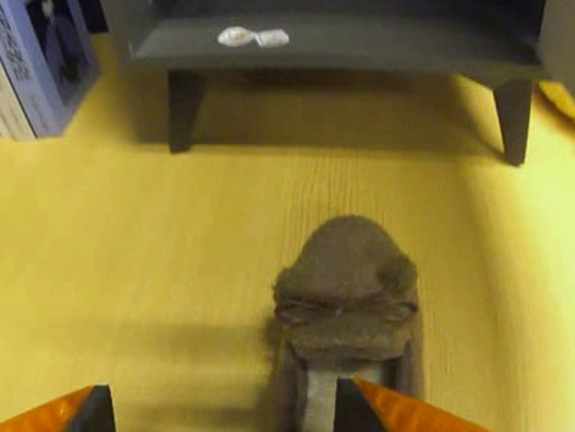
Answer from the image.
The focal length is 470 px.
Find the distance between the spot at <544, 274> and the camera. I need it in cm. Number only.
31.6

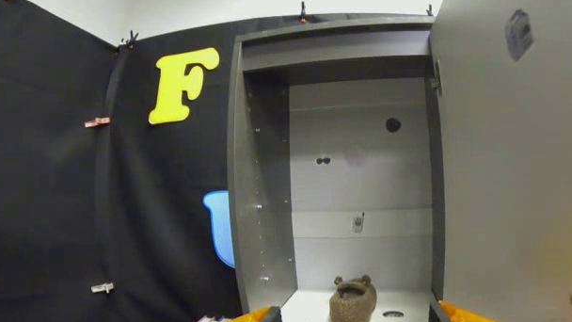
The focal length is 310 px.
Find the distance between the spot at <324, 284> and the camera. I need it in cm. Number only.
73.2

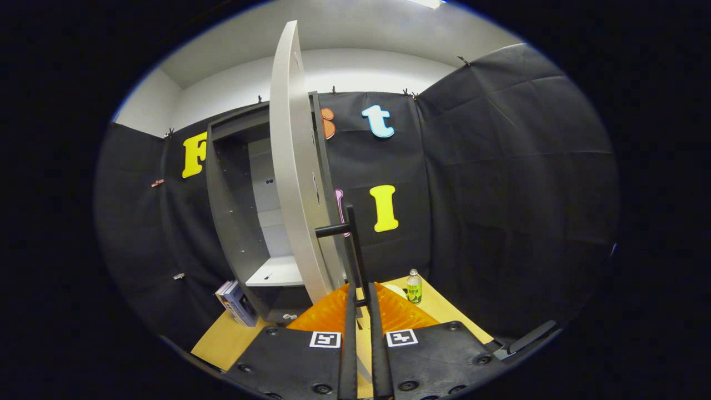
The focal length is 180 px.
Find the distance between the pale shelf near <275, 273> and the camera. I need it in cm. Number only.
55.1

